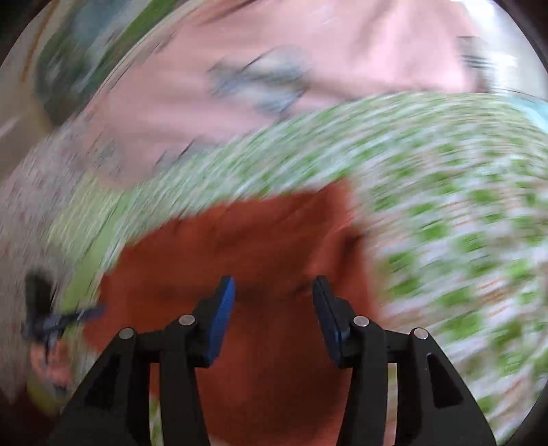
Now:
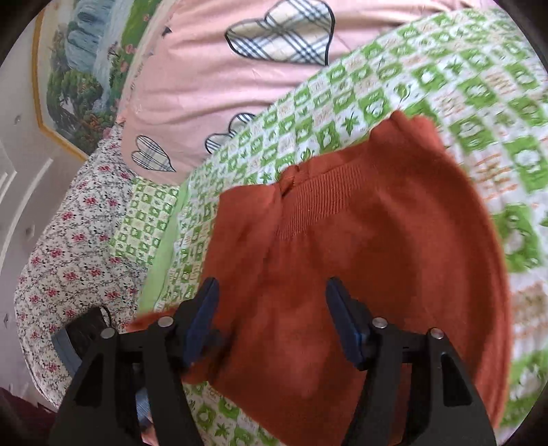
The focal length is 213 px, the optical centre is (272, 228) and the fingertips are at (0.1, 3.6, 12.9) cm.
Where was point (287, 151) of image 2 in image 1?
[226, 189]
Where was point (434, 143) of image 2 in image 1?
[346, 201]
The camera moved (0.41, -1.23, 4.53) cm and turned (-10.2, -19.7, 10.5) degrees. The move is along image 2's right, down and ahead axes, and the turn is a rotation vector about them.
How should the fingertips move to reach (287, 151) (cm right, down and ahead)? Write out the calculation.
In image 1: (226, 189)
Lens distortion: small
Without the rotation = (226, 189) rotated by (10.2, 19.7, -10.5) degrees = (289, 152)
Disparity in x = 289 - 287 = 2 px, too small to triangulate
Depth by eye: about 31.2 cm
Right of the camera: about 2.4 cm
Down from the camera: about -11.9 cm
From the fingertips = (right, down, depth) - fingertips = (2.4, -11.9, 31.2) - (0.1, 3.6, 12.9) = (2.3, -15.5, 18.3) cm
Between the fingers? no
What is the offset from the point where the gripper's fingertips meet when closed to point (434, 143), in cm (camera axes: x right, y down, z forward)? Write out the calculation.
In image 1: (346, 201)
Lens distortion: too large to triangulate
Depth by eye: about 11.4 cm
Right of the camera: about 12.1 cm
Down from the camera: about -6.3 cm
From the fingertips = (right, down, depth) - fingertips = (12.1, -6.3, 11.4) - (0.1, 3.6, 12.9) = (12.0, -9.9, -1.5) cm
Between the fingers? no
